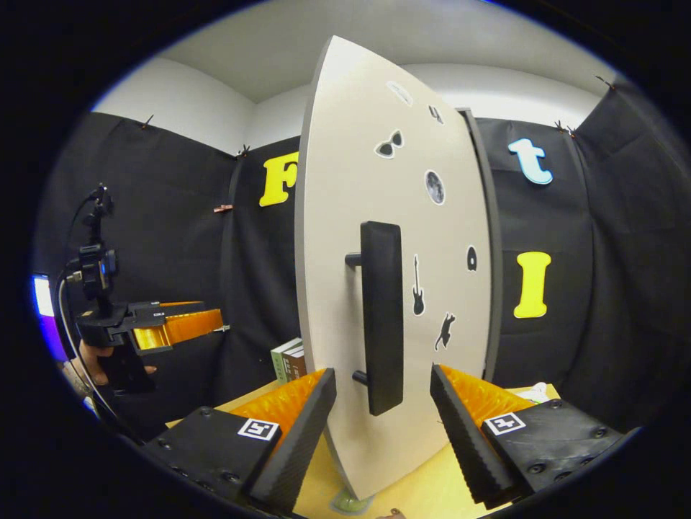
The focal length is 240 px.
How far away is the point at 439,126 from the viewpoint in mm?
270

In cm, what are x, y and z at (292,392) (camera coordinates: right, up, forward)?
(-3.2, -8.2, 10.6)

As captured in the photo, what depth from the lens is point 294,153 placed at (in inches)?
42.70

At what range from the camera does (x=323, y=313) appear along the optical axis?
0.137m

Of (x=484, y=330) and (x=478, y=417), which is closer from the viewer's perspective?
(x=478, y=417)

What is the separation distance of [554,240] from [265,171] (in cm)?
145.4

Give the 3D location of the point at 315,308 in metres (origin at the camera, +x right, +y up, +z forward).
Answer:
(-0.018, -0.032, 0.134)

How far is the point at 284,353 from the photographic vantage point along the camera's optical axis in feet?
2.231

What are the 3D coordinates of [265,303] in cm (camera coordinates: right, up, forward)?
(-41.7, -24.9, 112.3)

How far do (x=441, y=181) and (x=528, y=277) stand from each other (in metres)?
0.758

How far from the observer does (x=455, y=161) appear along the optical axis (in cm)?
28.7

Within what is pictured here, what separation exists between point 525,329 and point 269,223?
1291 mm

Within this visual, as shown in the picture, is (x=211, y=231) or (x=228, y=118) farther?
(x=228, y=118)

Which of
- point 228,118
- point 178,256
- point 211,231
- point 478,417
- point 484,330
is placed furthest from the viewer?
point 228,118

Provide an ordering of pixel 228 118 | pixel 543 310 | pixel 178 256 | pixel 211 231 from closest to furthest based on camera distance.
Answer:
pixel 543 310, pixel 178 256, pixel 211 231, pixel 228 118

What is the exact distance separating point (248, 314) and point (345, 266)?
1186mm

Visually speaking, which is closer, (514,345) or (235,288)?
(514,345)

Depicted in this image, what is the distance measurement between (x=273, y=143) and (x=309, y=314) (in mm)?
1368

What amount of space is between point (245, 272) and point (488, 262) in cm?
113.8

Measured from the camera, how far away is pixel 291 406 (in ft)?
0.302

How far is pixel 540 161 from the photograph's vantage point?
2.136 ft

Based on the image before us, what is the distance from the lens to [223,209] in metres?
1.167

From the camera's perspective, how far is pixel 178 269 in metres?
0.924
